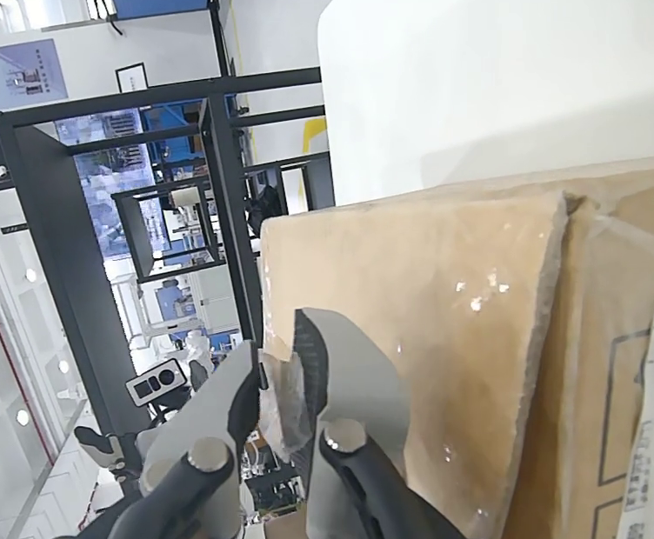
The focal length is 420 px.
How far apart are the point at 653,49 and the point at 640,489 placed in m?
0.206

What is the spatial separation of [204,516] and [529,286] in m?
0.072

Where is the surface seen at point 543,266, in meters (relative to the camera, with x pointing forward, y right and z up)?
(0.073, 0.036, 0.000)

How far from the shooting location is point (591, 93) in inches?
9.47

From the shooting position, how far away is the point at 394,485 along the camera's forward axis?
0.072 m

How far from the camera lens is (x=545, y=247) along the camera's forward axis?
0.072 meters

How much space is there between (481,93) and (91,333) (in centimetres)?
70.5

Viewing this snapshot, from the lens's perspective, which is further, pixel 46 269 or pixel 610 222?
pixel 46 269

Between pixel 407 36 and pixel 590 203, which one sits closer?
pixel 590 203

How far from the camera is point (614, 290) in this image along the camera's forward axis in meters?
0.074

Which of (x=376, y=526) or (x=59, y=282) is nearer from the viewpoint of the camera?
(x=376, y=526)

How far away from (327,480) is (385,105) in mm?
446

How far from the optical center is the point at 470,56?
327 mm

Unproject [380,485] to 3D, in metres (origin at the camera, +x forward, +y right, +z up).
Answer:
(0.072, 0.009, -0.039)

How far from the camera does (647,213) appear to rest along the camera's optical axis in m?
0.072

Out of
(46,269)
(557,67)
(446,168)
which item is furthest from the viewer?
(46,269)

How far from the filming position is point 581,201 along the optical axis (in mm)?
69

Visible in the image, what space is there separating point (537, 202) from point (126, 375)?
0.940m

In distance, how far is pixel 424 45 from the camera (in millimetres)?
380

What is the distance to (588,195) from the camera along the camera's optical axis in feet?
0.227

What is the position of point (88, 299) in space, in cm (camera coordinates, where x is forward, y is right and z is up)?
(74.1, -44.5, -5.9)

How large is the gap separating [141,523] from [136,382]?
16.49 inches

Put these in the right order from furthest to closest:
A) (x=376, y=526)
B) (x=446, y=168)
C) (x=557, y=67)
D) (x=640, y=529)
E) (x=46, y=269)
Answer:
1. (x=46, y=269)
2. (x=446, y=168)
3. (x=557, y=67)
4. (x=640, y=529)
5. (x=376, y=526)
